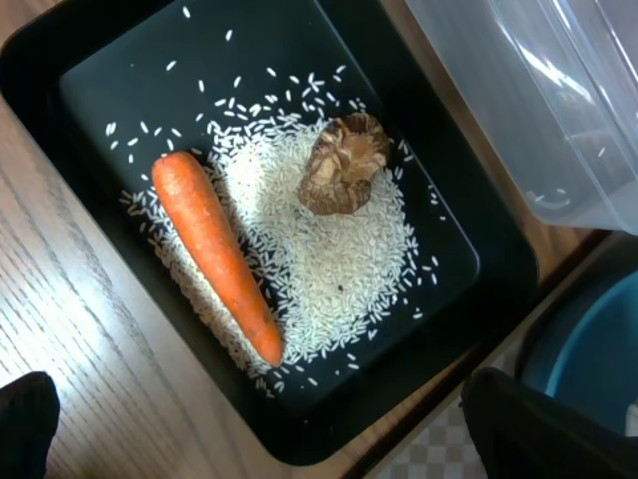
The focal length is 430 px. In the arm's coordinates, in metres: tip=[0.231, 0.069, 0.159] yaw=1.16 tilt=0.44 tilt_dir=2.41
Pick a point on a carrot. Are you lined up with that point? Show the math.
Carrot: pixel (184, 186)
Spot straight below the gripper: (223, 289)
Gap right in the image ≈ -0.021 m
Gap up in the image ≈ 0.056 m
Image right, in the arm's axes = (cos(yaw), sin(yaw)) = (cos(1.16), sin(1.16)) = (0.399, 0.917)
Image up, in the arm's axes = (-sin(yaw), cos(yaw)) = (-0.917, 0.399)
Move = gap right · image right + gap up · image up = -0.021 · (0.399, 0.917) + 0.056 · (-0.917, 0.399) = (-0.060, 0.003) m
Target = tip + move = (0.231, 0.069) + (-0.060, 0.003) = (0.171, 0.072) m
Distance to move = √((-0.060)² + 0.003²) = 0.060 m
Lined up (within 0.02 m)? 0.060 ≥ 0.02, so no
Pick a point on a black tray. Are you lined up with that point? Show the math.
Black tray: pixel (83, 77)
Spot straight below the gripper: (223, 289)
Gap right in the image ≈ -0.080 m
Gap up in the image ≈ 0.120 m
Image right, in the arm's axes = (cos(yaw), sin(yaw)) = (cos(1.16), sin(1.16)) = (0.399, 0.917)
Image up, in the arm's axes = (-sin(yaw), cos(yaw)) = (-0.917, 0.399)
Move = gap right · image right + gap up · image up = -0.080 · (0.399, 0.917) + 0.120 · (-0.917, 0.399) = (-0.142, -0.025) m
Target = tip + move = (0.231, 0.069) + (-0.142, -0.025) = (0.089, 0.044) m
Distance to move = √((-0.142)² + (-0.025)²) = 0.144 m
Lined up (within 0.02 m)? 0.144 ≥ 0.02, so no
